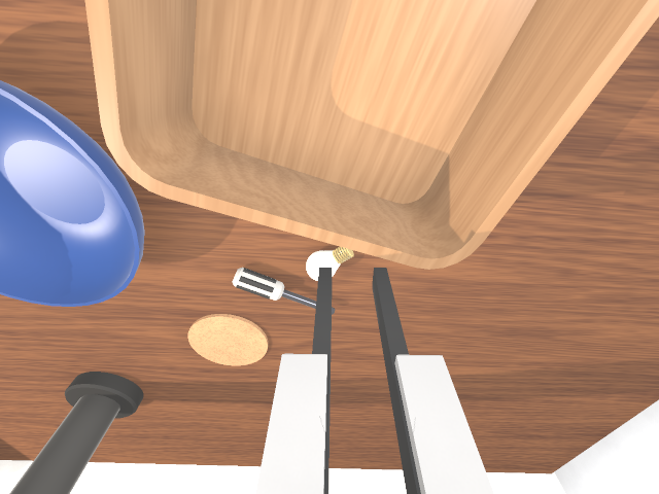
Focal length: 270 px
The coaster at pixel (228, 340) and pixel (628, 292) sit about 43.4 cm from each other.
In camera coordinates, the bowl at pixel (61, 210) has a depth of 22.4 cm.
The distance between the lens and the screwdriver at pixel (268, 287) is 25.4 cm.
